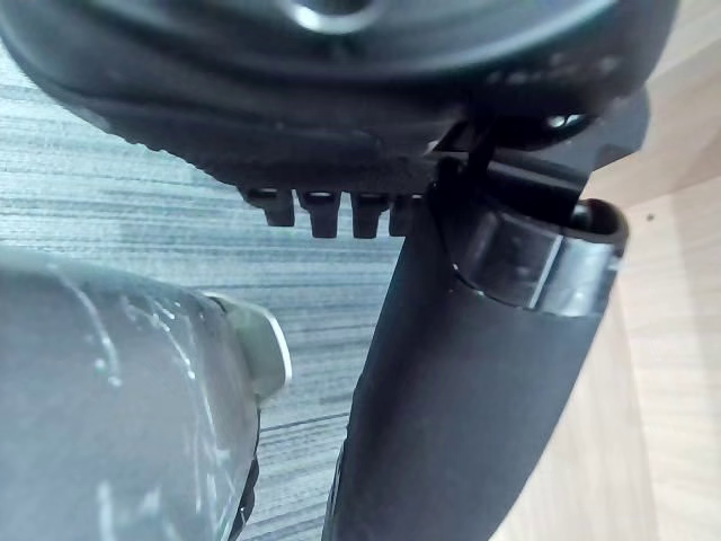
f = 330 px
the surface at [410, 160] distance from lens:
67 mm
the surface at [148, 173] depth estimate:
427 mm
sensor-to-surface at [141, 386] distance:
62 mm
